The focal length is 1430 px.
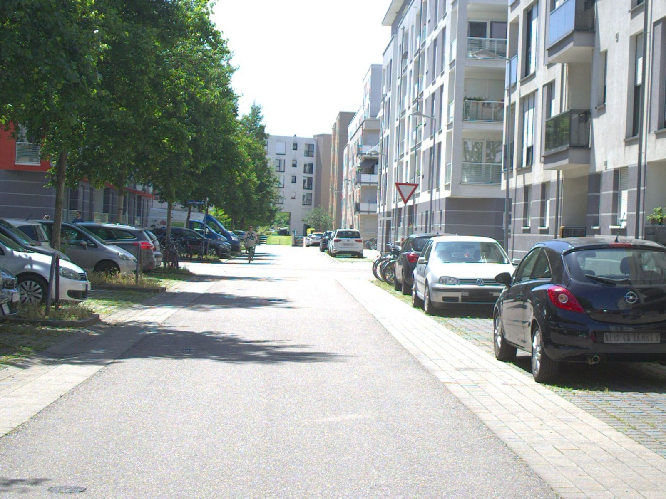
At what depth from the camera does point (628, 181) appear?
32.3 meters

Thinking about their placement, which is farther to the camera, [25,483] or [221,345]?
[221,345]

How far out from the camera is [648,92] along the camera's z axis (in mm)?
31165

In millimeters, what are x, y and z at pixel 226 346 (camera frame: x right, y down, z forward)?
(-1360, 1239, 18259)

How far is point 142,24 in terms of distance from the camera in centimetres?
3213

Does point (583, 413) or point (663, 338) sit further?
point (663, 338)

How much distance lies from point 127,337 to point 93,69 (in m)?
4.49

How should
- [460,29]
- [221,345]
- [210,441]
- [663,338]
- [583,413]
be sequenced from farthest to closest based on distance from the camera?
[460,29] > [221,345] > [663,338] > [583,413] > [210,441]

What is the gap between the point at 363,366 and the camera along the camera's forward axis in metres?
15.8

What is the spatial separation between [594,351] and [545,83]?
30514mm

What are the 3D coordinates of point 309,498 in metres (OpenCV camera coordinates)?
(-0.13, 1.38, 7.95)

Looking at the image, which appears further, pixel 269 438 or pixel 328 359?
pixel 328 359

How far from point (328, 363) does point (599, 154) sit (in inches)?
792

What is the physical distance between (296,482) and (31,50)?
40.5ft

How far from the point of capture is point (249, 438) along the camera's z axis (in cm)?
1030

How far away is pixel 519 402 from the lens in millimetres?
12669

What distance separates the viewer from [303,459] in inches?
368

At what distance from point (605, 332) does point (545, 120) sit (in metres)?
30.7

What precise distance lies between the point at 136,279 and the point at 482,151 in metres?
35.8

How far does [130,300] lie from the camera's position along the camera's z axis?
2761 cm

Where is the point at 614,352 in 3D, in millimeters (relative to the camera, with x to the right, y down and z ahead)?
(2710, 981, 13785)

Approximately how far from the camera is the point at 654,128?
29458mm

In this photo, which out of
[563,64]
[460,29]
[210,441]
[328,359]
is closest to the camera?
[210,441]
